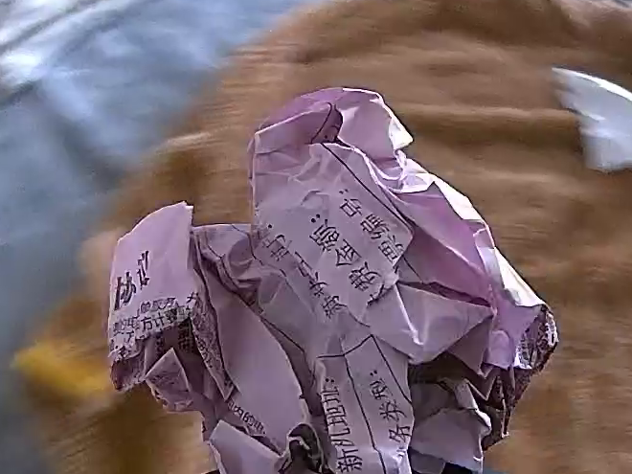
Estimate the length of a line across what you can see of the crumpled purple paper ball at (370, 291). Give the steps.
Actual span: about 5.5 cm
Endpoints: (203, 438), (471, 204)
Apparent span = sqrt((471 - 203)^2 + (438 - 204)^2) = 356 px
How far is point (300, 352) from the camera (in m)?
0.081
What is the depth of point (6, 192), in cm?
37.1
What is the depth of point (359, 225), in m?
0.084
